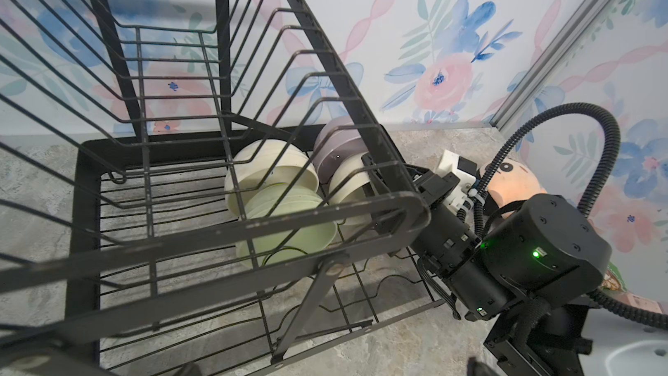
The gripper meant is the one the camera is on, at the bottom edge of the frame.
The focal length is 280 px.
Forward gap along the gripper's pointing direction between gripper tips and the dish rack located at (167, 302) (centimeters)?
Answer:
0.8
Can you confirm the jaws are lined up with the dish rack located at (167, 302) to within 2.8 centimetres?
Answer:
no
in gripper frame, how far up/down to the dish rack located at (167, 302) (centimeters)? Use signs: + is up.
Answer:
2.3
